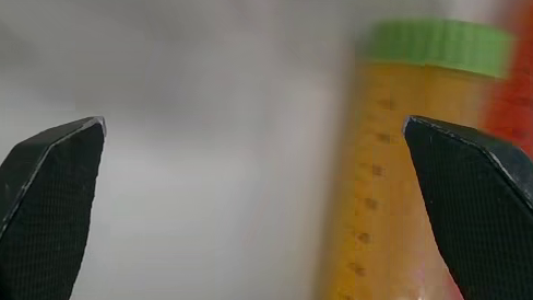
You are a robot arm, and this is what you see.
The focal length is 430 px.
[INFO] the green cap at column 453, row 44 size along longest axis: 4.7 centimetres
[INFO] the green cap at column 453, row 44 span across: 1.4 centimetres
